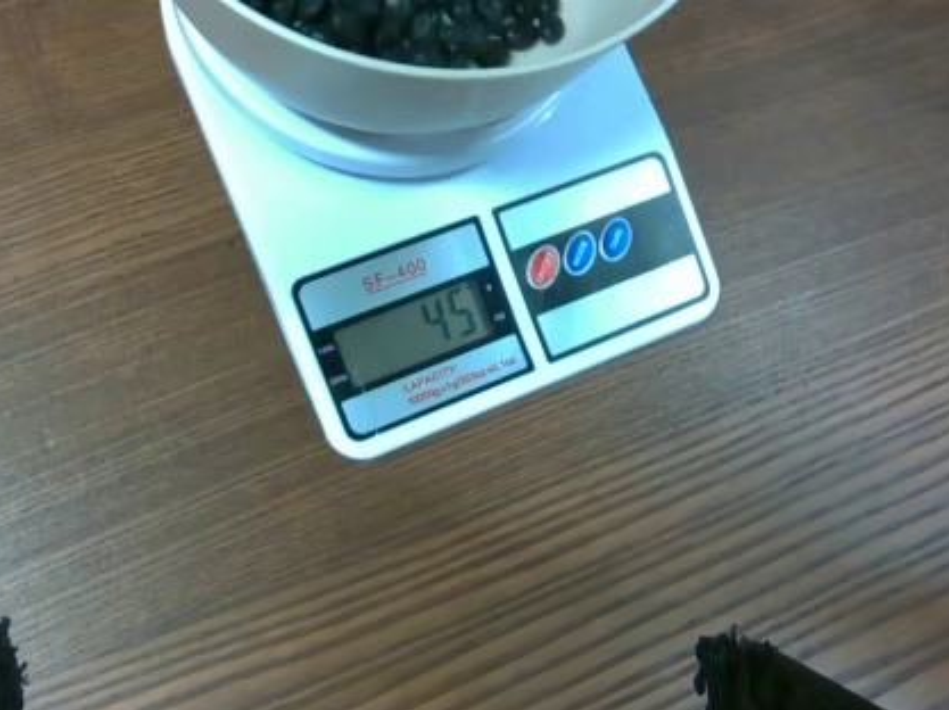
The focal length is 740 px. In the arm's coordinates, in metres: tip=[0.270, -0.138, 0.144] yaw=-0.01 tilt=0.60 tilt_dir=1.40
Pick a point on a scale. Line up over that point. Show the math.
Scale: pixel (485, 258)
Spot straight below the gripper: (321, 575)
Error right in the image: about 0.051 m
Error up in the image: about 0.106 m
Image right, in the arm's axes = (cos(yaw), sin(yaw)) = (cos(-0.01), sin(-0.01)) = (1.000, -0.010)
Image up, in the arm's axes = (-sin(yaw), cos(yaw)) = (0.010, 1.000)
Move = error right * image right + error up * image up = 0.051 * (1.000, -0.010) + 0.106 * (0.010, 1.000) = (0.052, 0.105) m
New position = tip + move = (0.270, -0.138) + (0.052, 0.105) = (0.322, -0.033) m
Distance to move = sqrt(0.052^2 + 0.105^2) = 0.117 m
Lined up before moving (within 0.02 m)? 0.117 >= 0.02, so no
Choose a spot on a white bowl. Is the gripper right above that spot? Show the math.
White bowl: pixel (374, 94)
Spot straight below the gripper: (321, 575)
Error right in the image: about 0.006 m
Error up in the image: about 0.120 m
Image right, in the arm's axes = (cos(yaw), sin(yaw)) = (cos(-0.01), sin(-0.01)) = (1.000, -0.010)
Image up, in the arm's axes = (-sin(yaw), cos(yaw)) = (0.010, 1.000)
Move = error right * image right + error up * image up = 0.006 * (1.000, -0.010) + 0.120 * (0.010, 1.000) = (0.007, 0.120) m
New position = tip + move = (0.270, -0.138) + (0.007, 0.120) = (0.277, -0.018) m
Distance to move = sqrt(0.007^2 + 0.120^2) = 0.120 m
Lined up (within 0.02 m)? 0.120 >= 0.02, so no
